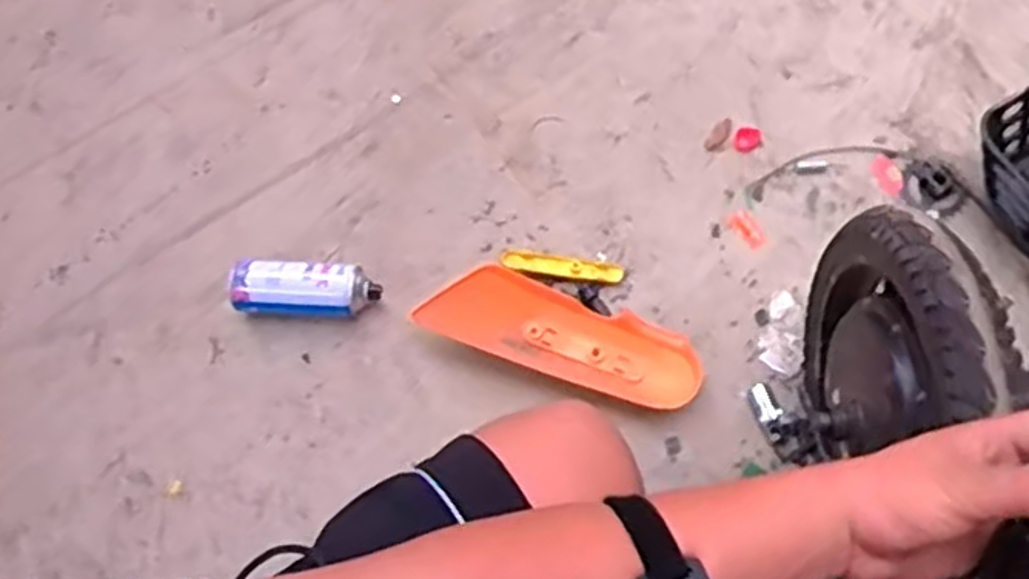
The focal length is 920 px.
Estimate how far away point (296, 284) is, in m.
1.10
